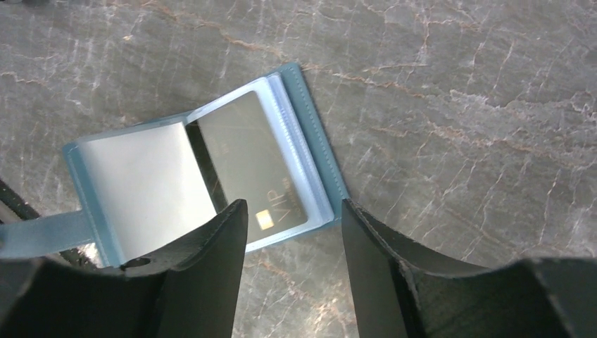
[request] Guess the length of the credit card. Answer in centimeters.
[reply] I'd say 8.5 centimetres.
